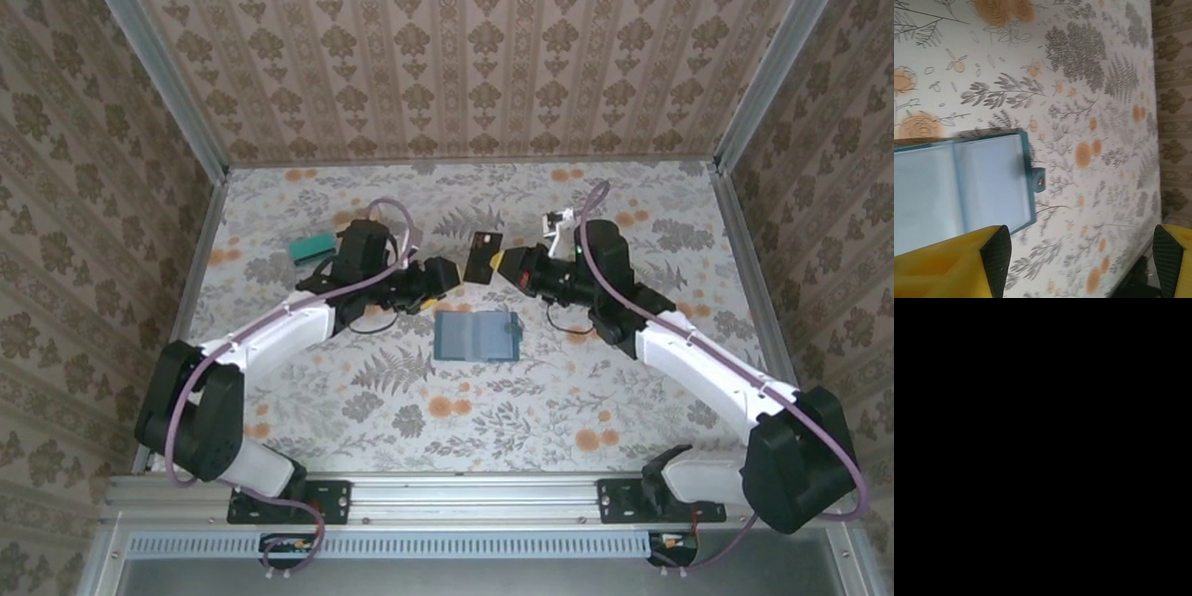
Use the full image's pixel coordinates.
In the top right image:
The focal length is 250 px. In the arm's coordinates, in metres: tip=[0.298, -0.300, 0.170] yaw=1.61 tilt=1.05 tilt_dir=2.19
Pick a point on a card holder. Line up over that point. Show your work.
Card holder: pixel (948, 184)
Where the gripper would land: (916, 201)
Error right in the image ≈ 0.023 m
Error up in the image ≈ 0.009 m
Image right, in the arm's axes = (cos(yaw), sin(yaw)) = (cos(1.61), sin(1.61)) = (-0.039, 0.999)
Image up, in the arm's axes = (-sin(yaw), cos(yaw)) = (-0.999, -0.039)
Move = error right × image right + error up × image up = 0.023 × (-0.039, 0.999) + 0.009 × (-0.999, -0.039) = (-0.010, 0.023) m
Target = tip + move = (0.298, -0.300) + (-0.010, 0.023) = (0.288, -0.277) m
Length of the move = √((-0.010)² + 0.023²) = 0.025 m
Lined up before the move (within 0.02 m)? 0.025 ≥ 0.02, so no
